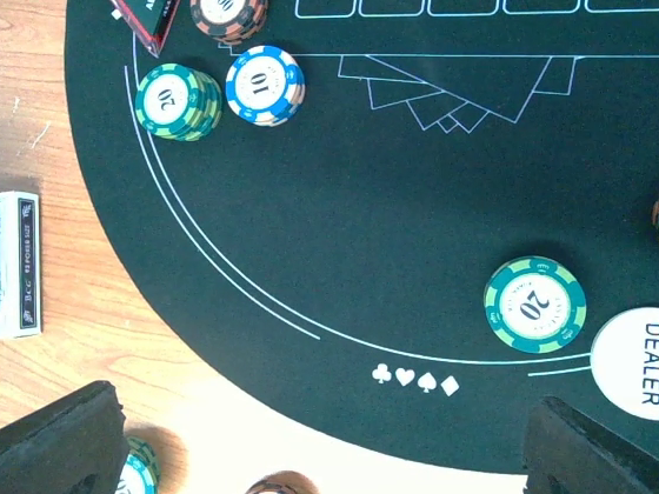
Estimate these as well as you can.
The camera depth at the desk at pixel [39, 125] is 11.6 inches.
The range from the camera to the black mat at pixel [415, 195] is 9.0 inches.
In camera coordinates, the green chip at pixel [536, 305] has a depth of 7.7 inches.
Straight-line distance, the desk at pixel [39, 125] to the black mat at pixel [415, 195]: 9.7 inches.
The camera depth at the blue-white chip at pixel [265, 85] is 9.4 inches.
A string stretched from the green chip at pixel [536, 305] to the white DEALER disc at pixel [648, 364] would measure 2.1 inches.
The nearer to the camera, of point [385, 129] and the white DEALER disc at pixel [648, 364], is the white DEALER disc at pixel [648, 364].
